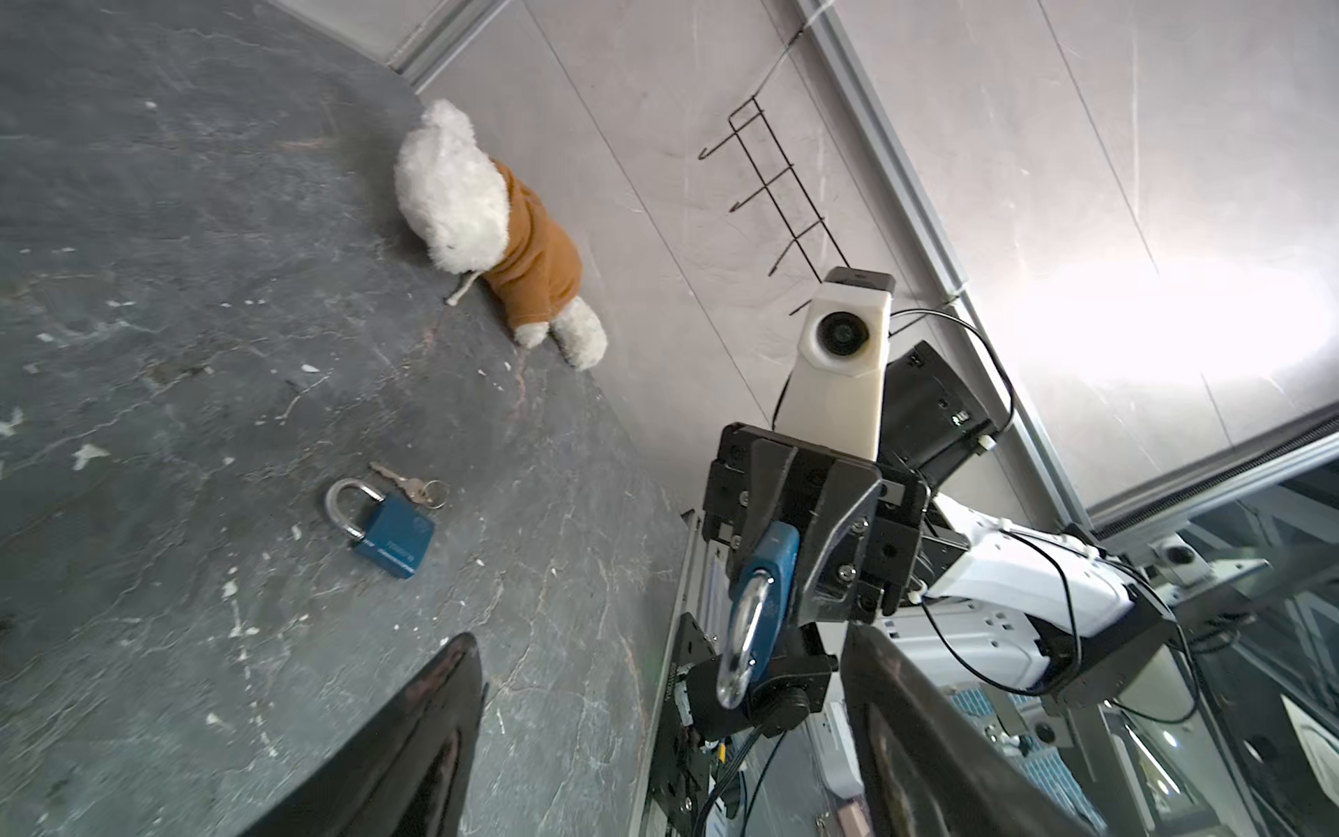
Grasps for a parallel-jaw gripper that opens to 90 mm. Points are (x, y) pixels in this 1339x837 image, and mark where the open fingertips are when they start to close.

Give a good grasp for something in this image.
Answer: [[349, 570], [393, 490]]

